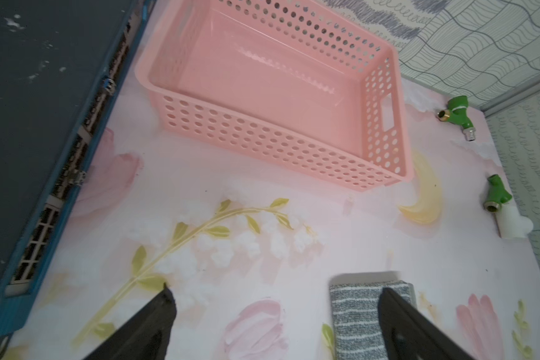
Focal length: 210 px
<question>Vertical misalignment, gripper frame, to the dishcloth: how much and which way? Roughly is fine.</question>
<answer>0.21 m down</answer>
<question>How far do the fingertips need to slide left or right to match up with the dishcloth? Roughly is fine.</question>
<answer>0.10 m right</answer>
<question>Approach-axis distance from fingertips to the dishcloth, please. Roughly is fine.</question>
<answer>approximately 0.08 m</answer>
